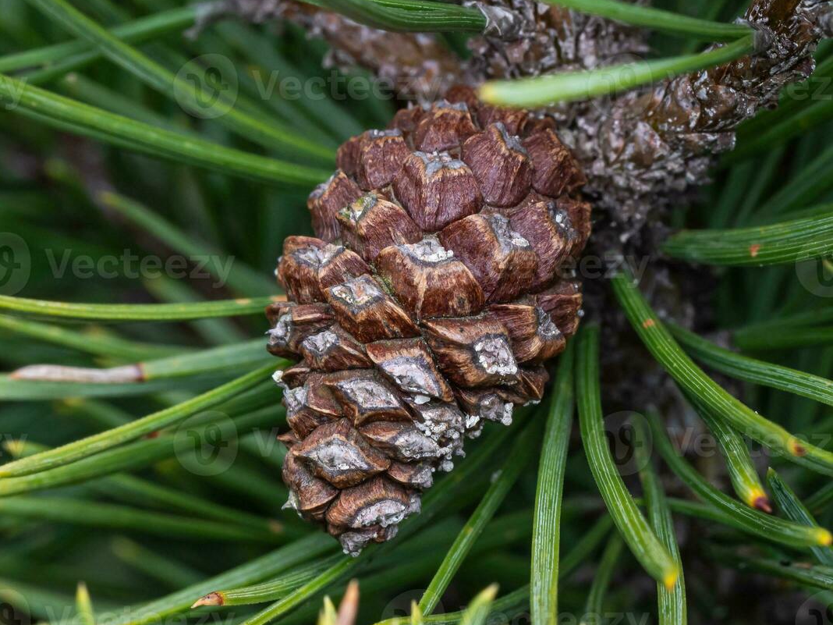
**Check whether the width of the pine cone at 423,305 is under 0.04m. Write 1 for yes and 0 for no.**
1

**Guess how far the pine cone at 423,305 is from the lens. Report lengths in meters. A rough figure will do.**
0.13

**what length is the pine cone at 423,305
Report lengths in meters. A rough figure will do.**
0.04

